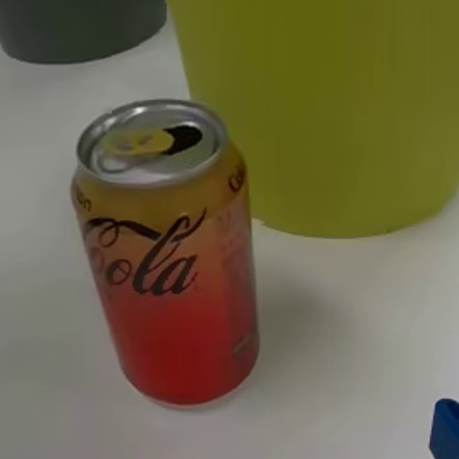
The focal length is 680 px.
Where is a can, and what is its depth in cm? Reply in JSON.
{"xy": [169, 253], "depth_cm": 24.4}
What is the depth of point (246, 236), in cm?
26.8
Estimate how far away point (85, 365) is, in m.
0.339
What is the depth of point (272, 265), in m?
0.384
